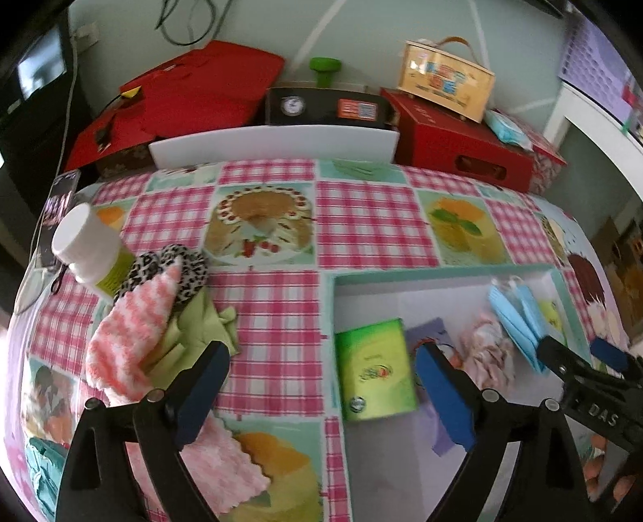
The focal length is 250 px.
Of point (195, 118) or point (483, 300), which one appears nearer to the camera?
point (483, 300)

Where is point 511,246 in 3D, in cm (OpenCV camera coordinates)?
(24.8, -2.3, 25.6)

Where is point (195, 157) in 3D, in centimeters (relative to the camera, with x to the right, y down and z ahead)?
(-20.1, -17.0, 33.9)

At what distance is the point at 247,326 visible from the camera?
0.615 ft

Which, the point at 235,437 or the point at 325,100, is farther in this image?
the point at 325,100

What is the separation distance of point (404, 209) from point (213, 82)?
340 millimetres

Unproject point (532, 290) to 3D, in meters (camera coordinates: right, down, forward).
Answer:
(0.252, 0.030, 0.215)

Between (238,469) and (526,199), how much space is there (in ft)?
1.795

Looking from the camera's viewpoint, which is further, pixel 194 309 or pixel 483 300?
pixel 483 300

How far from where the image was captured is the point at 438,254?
0.781 ft

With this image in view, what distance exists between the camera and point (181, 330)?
0.170 m

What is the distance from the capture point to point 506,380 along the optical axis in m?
0.130

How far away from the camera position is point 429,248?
24.2cm

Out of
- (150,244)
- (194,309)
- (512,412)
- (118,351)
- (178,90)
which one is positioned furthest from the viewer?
(178,90)

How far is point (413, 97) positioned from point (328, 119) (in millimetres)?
290

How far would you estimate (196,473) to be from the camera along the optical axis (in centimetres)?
10.2

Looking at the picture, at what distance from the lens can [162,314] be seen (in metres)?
0.159

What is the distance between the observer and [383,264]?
0.226m

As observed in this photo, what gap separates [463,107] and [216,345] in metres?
0.577

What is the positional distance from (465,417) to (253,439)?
0.464 ft

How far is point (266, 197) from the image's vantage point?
268 millimetres

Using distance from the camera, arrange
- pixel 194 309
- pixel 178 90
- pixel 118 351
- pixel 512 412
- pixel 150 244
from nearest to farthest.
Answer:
pixel 512 412, pixel 118 351, pixel 194 309, pixel 150 244, pixel 178 90

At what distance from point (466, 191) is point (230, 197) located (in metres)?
0.316
